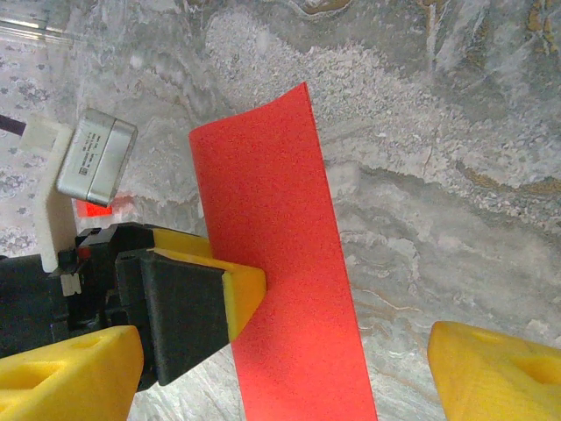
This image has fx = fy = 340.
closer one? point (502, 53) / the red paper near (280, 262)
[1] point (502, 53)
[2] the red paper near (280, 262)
1
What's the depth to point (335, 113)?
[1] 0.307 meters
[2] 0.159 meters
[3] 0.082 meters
2
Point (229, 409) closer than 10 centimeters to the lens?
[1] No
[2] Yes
1
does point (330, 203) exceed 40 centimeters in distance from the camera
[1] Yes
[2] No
2
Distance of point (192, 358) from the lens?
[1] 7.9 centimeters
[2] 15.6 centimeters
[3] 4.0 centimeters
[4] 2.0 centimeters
2
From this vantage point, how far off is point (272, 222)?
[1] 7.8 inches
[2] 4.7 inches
1
